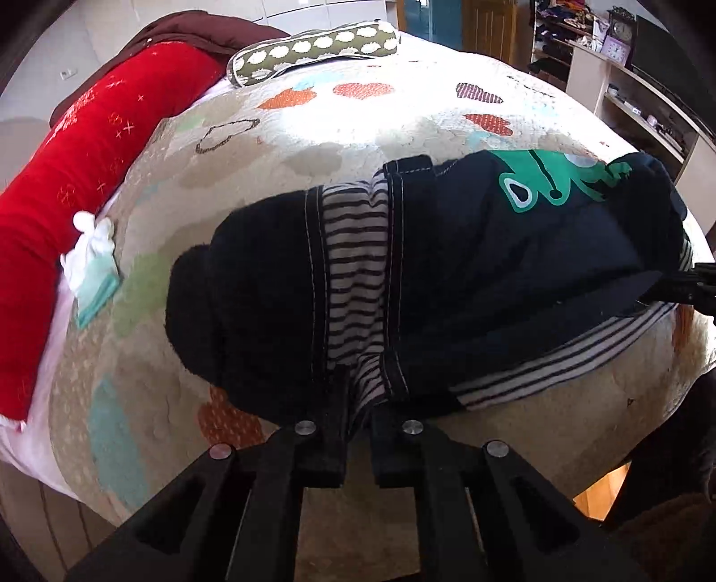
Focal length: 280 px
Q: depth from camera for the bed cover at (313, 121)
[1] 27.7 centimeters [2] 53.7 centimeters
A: 1
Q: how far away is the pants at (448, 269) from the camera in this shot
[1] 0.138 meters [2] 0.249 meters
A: 1
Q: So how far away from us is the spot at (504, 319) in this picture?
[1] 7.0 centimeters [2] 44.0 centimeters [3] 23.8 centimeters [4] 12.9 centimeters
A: 4
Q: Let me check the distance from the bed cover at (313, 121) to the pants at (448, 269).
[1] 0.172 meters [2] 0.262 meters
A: 2
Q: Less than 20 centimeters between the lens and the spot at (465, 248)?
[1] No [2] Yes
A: 2
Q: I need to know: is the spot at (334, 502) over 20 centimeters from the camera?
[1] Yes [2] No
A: 2
